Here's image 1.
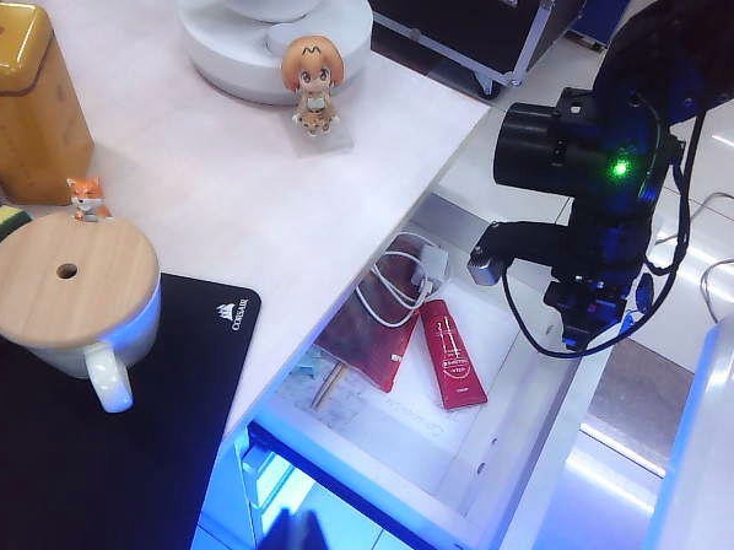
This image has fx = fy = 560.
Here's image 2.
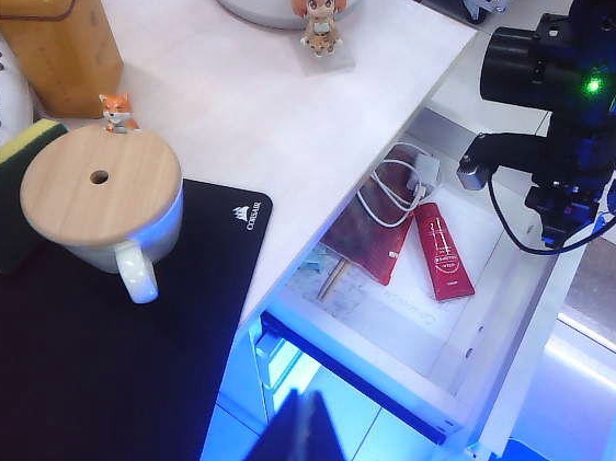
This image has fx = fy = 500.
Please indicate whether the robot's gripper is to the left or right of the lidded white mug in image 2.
right
